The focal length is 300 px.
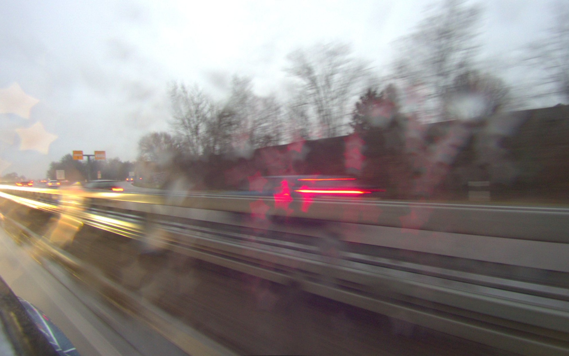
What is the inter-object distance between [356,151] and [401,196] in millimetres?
26279

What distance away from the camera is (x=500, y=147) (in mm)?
17671

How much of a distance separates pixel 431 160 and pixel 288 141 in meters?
13.1

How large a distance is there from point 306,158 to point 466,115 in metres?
14.5

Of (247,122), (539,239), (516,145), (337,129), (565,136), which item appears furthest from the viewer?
(247,122)

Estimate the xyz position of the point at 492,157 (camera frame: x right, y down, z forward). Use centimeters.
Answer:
(1215, -111, 1693)

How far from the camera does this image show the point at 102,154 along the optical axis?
65.7 meters

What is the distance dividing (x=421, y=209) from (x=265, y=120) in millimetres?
32225

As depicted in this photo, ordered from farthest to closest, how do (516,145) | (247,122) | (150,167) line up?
(150,167), (247,122), (516,145)

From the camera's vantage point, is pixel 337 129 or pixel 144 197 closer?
pixel 144 197

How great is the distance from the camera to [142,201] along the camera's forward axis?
5.61 meters

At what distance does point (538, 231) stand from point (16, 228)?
12.8 metres

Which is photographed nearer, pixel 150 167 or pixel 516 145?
pixel 516 145

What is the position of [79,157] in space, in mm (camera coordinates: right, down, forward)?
(-42629, -4138, 62852)

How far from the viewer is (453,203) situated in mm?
2134

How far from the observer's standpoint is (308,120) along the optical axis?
25.0 m

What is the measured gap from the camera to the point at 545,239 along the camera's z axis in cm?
177

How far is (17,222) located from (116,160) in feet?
204

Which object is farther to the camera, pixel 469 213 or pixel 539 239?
pixel 469 213

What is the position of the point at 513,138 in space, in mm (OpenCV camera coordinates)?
(12968, -2094, 16457)

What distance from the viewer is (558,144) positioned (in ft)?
53.1

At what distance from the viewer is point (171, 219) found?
10.8 meters

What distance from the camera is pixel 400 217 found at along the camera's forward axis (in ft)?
7.73
